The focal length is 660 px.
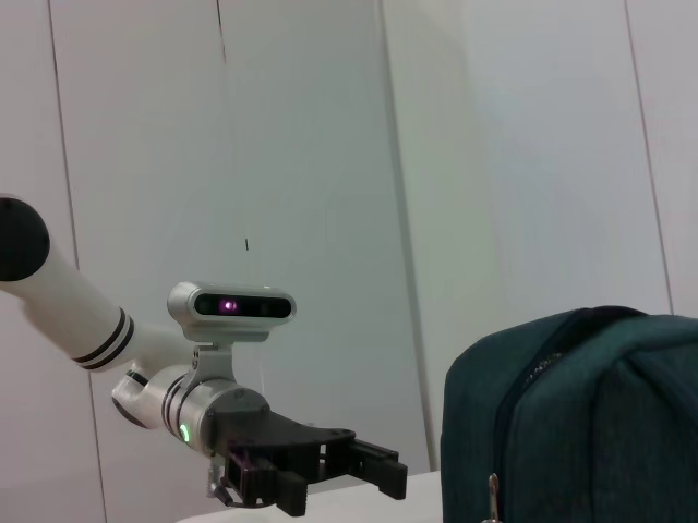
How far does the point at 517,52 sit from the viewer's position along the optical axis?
34.94 inches

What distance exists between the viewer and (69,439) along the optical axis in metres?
1.36

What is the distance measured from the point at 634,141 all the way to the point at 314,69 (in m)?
0.86

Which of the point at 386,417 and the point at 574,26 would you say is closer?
the point at 574,26

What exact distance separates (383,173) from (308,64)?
286mm

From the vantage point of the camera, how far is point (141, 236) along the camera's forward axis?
1404 millimetres

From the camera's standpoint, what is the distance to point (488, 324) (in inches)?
41.12

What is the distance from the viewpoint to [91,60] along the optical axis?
1424mm

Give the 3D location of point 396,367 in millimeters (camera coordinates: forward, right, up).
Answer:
(1384, 84, -220)

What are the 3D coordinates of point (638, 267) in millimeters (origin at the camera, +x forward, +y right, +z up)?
(725, 307, -5)

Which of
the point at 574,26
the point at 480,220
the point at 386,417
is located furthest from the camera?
the point at 386,417

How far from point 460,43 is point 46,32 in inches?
36.64

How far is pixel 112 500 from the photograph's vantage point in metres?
1.36

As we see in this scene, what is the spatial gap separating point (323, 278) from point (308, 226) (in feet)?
0.38

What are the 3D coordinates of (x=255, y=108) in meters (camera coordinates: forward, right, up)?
(1.420, -0.216, 0.332)

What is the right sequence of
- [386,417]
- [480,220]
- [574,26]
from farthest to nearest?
[386,417] > [480,220] > [574,26]

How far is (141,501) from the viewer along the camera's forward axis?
1.36 meters

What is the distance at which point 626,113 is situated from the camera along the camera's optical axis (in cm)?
71.4

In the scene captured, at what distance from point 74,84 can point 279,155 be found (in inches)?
18.08

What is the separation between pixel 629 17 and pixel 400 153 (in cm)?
64.8

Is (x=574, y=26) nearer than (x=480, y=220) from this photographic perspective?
Yes

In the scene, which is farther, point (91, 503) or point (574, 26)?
point (91, 503)

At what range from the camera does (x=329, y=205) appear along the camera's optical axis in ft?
4.61
